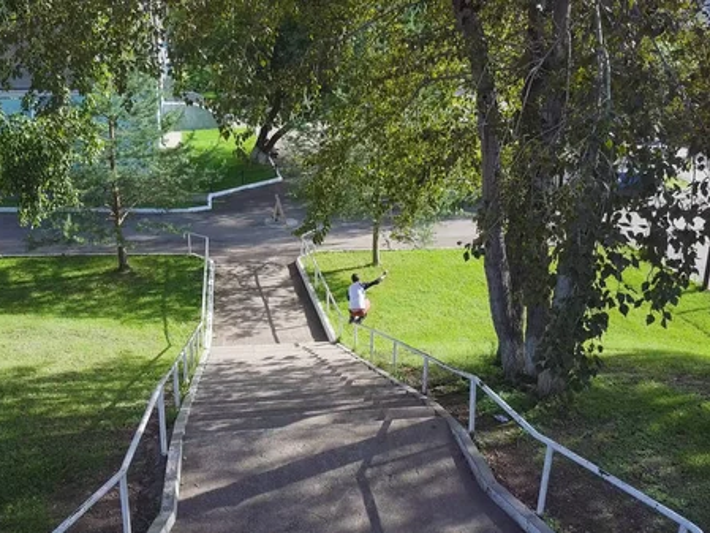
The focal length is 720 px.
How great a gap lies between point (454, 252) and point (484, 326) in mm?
5208

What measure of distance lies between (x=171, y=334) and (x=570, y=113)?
33.9ft

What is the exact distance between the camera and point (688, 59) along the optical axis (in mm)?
7368

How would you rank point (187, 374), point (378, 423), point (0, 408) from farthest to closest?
point (187, 374) → point (0, 408) → point (378, 423)

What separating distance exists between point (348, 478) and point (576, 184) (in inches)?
114

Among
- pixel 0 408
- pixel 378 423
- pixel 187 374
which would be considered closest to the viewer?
pixel 378 423

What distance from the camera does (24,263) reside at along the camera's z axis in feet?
62.9

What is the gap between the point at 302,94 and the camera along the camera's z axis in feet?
27.3

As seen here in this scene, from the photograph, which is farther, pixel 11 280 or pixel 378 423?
pixel 11 280

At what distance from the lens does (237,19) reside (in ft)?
26.1

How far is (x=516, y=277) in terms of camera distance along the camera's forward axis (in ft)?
29.6

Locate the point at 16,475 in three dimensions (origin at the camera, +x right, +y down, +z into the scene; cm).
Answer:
(-297, 183, 619)

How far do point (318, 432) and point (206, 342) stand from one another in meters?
7.56

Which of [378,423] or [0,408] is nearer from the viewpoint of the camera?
[378,423]

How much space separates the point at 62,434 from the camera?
717cm

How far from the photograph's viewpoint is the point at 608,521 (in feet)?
17.8

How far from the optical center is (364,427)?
6723 mm

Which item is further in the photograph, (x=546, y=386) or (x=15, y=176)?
(x=15, y=176)

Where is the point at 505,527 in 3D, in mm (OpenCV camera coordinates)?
(1092, 1904, 5354)

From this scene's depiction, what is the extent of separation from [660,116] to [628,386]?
4.75 metres

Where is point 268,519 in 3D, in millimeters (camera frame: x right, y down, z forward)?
(-635, 1845, 5249)

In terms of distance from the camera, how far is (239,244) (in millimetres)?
21383

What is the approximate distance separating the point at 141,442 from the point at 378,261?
1342 centimetres
